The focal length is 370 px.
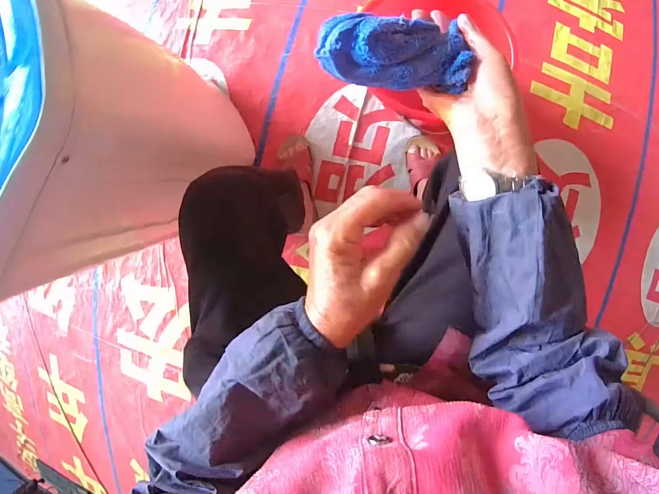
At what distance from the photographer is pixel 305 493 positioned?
0.566ft

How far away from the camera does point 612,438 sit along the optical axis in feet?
0.53

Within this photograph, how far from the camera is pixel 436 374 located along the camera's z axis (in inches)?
13.45

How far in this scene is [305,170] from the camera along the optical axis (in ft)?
2.94

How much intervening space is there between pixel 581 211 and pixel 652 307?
0.44 m

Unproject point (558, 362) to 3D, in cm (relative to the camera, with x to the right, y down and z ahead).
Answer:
(17.1, 8.5, 23.0)

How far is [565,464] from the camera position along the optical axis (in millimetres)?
129

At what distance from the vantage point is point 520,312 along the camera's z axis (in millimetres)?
228

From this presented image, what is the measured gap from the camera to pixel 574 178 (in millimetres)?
823

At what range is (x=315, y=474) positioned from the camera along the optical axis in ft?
0.61

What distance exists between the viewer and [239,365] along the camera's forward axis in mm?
256

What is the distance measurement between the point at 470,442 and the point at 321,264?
0.15 metres

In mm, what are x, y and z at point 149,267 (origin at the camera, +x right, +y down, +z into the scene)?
(-553, 50, 1039)

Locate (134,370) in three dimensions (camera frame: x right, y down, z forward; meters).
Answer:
(-0.694, 0.405, 1.114)
